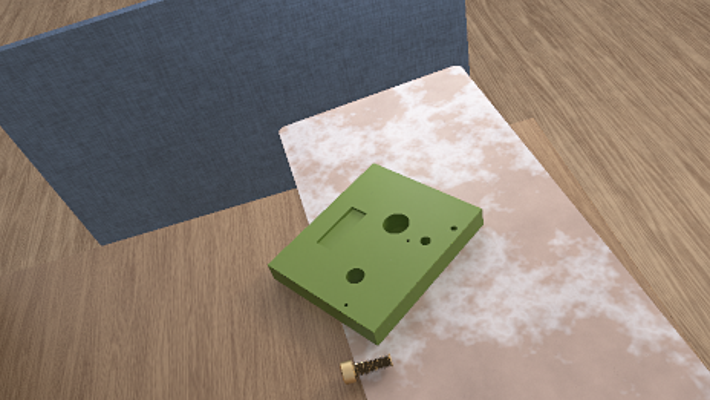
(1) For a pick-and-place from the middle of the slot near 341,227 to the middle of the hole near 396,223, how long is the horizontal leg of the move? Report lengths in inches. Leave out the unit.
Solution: 3
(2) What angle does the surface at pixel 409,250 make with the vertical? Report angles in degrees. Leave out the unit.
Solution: 89
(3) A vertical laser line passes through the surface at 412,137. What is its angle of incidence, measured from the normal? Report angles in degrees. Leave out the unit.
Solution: 0
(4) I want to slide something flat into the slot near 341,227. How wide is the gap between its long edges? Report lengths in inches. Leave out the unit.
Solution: 1
